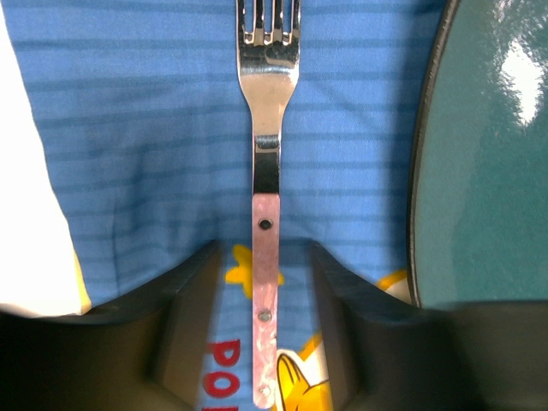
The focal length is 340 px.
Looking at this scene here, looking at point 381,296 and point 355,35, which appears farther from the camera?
point 355,35

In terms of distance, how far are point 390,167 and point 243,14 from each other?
79mm

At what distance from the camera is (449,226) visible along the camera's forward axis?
126 millimetres

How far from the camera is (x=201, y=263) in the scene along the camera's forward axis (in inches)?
4.44

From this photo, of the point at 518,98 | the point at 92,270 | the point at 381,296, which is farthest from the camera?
the point at 92,270

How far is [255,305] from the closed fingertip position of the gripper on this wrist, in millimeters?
27

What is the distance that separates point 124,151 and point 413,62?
11.6 cm

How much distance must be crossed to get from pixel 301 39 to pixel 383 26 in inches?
1.14

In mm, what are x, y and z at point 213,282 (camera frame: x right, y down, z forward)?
(-24, 28, 130)

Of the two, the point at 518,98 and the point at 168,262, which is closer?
the point at 518,98

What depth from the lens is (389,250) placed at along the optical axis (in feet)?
0.481

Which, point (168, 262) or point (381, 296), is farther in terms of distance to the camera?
point (168, 262)

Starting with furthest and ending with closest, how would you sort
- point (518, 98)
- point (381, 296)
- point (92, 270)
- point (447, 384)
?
1. point (92, 270)
2. point (518, 98)
3. point (381, 296)
4. point (447, 384)

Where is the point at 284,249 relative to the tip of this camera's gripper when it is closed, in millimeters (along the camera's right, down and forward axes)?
(9, 1, -3)

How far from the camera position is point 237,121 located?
0.435ft

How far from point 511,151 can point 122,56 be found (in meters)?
0.150

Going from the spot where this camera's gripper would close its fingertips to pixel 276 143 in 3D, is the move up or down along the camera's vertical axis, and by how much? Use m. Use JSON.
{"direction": "up", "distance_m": 0.042}

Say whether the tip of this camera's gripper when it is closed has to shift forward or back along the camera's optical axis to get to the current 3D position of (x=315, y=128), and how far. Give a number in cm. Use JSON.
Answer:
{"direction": "back", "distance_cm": 2.1}

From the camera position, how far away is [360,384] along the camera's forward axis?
6.6 cm

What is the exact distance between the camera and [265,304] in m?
0.152

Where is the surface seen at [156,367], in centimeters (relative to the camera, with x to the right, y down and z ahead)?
(-2.5, 3.3, 6.9)

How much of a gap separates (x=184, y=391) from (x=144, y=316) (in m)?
0.035

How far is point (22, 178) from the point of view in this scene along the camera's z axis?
14.5 cm

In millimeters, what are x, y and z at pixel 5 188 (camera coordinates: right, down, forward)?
(-120, -10, 147)

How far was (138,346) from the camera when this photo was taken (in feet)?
0.198

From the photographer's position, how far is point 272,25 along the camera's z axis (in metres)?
0.119

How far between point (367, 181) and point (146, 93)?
95 mm
